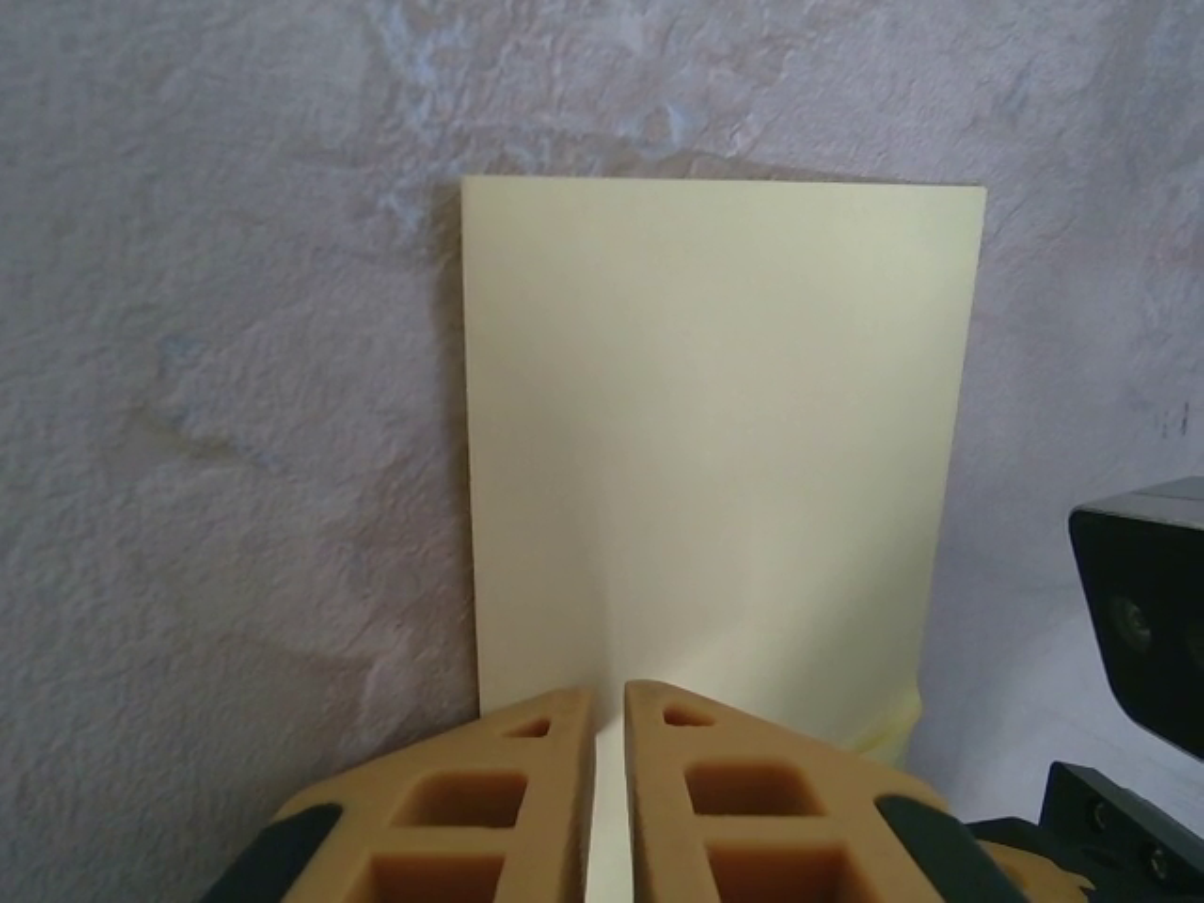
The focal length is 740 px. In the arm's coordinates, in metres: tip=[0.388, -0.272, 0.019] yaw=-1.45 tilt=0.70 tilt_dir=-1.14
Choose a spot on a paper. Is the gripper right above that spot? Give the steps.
Paper: pixel (725, 416)
Going straight down, the gripper lands at: (596, 711)
Gap right in the image ≈ 0.020 m
Gap up in the image ≈ 0.037 m
Image right, in the arm's axes = (cos(yaw), sin(yaw)) = (cos(-1.45), sin(-1.45)) = (0.121, -0.993)
Image up, in the arm's axes = (-sin(yaw), cos(yaw)) = (0.993, 0.121)
Move = gap right × image right + gap up × image up = 0.020 × (0.121, -0.993) + 0.037 × (0.993, 0.121) = (0.039, -0.015) m
Goal = tip + move = (0.388, -0.272) + (0.039, -0.015) = (0.427, -0.287) m
Distance to move = √(0.039² + (-0.015)²) = 0.042 m
Lined up (within 0.02 m)? 0.042 ≥ 0.02, so no
